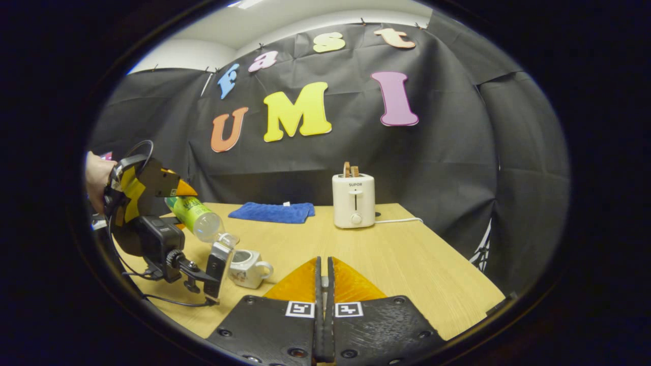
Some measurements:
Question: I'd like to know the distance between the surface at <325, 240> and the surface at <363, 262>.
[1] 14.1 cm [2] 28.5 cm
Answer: [1]

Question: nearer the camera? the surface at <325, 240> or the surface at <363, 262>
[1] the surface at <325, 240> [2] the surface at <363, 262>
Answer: [2]

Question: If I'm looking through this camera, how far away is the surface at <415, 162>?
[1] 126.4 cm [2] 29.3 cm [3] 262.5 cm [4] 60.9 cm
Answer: [4]

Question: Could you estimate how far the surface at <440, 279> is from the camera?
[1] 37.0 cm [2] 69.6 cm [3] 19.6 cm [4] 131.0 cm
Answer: [3]

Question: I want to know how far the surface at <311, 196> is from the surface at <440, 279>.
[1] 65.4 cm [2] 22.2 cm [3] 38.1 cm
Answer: [1]

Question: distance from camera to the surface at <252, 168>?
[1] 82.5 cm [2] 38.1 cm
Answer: [1]

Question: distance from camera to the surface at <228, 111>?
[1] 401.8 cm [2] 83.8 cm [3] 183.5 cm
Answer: [2]

